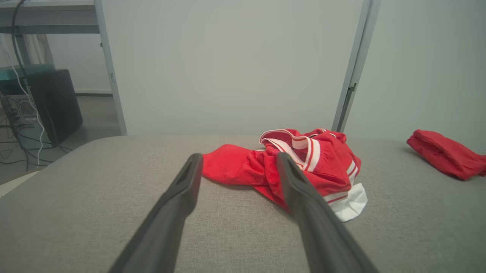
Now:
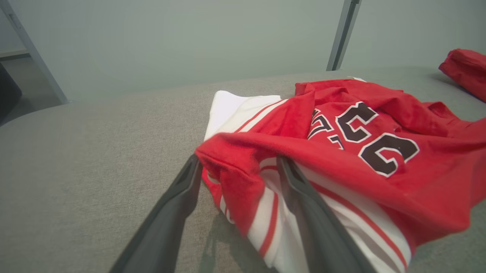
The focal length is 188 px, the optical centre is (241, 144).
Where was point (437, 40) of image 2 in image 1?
[429, 122]
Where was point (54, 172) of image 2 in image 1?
[135, 169]
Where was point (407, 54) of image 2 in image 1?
[402, 132]
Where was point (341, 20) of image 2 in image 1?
[341, 102]
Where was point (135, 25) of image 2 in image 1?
[190, 91]
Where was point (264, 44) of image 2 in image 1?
[279, 113]
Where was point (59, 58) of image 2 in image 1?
[132, 104]
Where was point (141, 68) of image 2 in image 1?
[185, 119]
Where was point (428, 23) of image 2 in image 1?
[418, 108]
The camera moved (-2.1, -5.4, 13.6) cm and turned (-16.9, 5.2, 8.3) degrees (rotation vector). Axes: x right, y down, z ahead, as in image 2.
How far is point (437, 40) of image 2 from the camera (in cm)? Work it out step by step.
Same point in image 1: (429, 122)
Lens distortion: too large to triangulate
Estimated depth ≈ 72.0 cm
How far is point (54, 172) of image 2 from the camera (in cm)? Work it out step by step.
Same point in image 1: (135, 169)
Lens distortion: too large to triangulate
Estimated depth ≈ 20.0 cm
